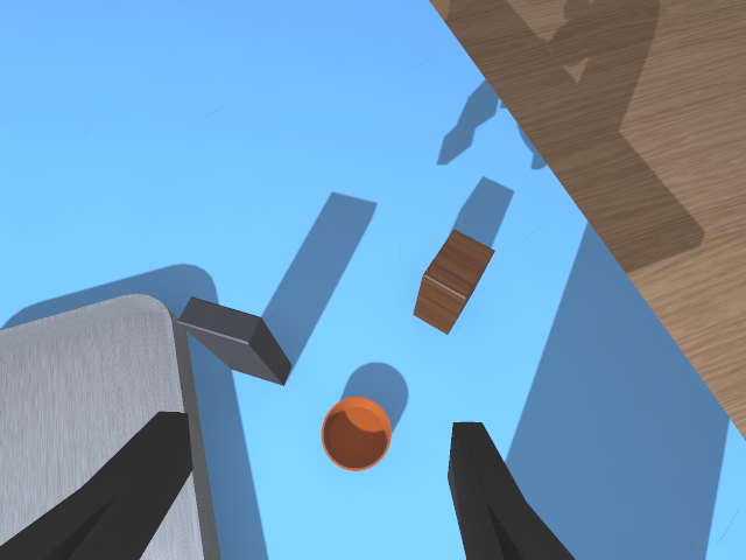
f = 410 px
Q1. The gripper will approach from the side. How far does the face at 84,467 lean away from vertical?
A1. 90°

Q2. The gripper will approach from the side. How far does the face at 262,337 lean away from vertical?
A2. 0°

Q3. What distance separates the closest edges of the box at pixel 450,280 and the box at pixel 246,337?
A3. 8 cm

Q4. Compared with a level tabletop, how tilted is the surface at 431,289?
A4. 90°

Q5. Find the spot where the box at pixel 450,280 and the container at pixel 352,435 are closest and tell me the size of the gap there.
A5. 6 cm

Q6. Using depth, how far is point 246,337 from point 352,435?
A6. 10 cm

